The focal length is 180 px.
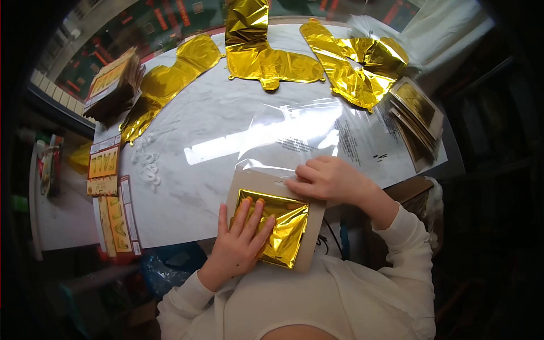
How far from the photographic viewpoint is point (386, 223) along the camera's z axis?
27.6 centimetres

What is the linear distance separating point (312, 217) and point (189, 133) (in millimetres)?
320

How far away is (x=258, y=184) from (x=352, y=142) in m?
0.23

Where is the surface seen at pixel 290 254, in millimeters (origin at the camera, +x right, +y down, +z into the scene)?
(22, 130, 291)

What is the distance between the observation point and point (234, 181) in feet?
1.14

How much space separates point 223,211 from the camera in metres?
0.33

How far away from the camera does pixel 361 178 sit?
278mm

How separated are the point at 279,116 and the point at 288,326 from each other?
1.321 ft

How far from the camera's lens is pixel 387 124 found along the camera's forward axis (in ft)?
1.28

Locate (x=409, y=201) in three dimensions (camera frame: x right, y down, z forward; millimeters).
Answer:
(685, 109, 717)

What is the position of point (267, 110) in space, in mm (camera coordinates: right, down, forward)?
(-23, -157, 369)

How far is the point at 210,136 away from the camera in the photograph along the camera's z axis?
35.6cm

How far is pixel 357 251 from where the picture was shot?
94.3 cm

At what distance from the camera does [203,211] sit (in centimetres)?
33.1

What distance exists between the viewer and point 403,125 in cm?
38.1
